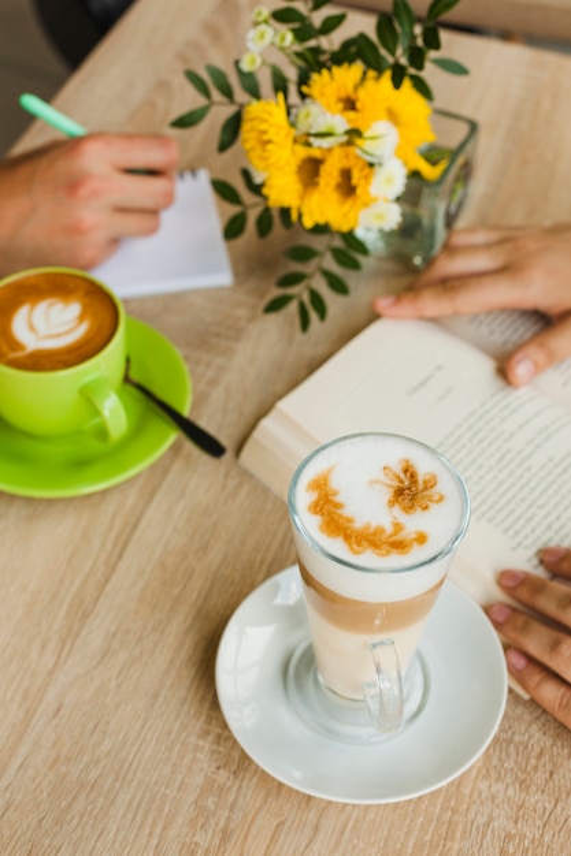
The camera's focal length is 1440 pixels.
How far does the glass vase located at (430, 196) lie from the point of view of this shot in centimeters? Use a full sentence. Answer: The glass vase located at (430, 196) lies at roughly 94.7 centimeters from the camera.
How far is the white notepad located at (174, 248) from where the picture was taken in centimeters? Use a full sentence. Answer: The white notepad located at (174, 248) has a depth from the camera of 100.1 centimeters.
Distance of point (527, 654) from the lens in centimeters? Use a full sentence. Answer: The picture puts point (527, 654) at a depth of 77.7 centimeters.
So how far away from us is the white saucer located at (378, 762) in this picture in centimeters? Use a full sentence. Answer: The camera sees the white saucer located at (378, 762) at a depth of 74.0 centimeters.
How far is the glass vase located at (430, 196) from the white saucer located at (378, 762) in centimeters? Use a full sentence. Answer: The real-world distance between the glass vase located at (430, 196) and the white saucer located at (378, 762) is approximately 38.9 centimeters.
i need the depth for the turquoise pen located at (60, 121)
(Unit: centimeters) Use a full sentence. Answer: The estimated depth of the turquoise pen located at (60, 121) from the camera is 100.7 centimeters.
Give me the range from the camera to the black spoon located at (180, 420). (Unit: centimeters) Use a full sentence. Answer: In this image, the depth of the black spoon located at (180, 420) is roughly 87.0 centimeters.
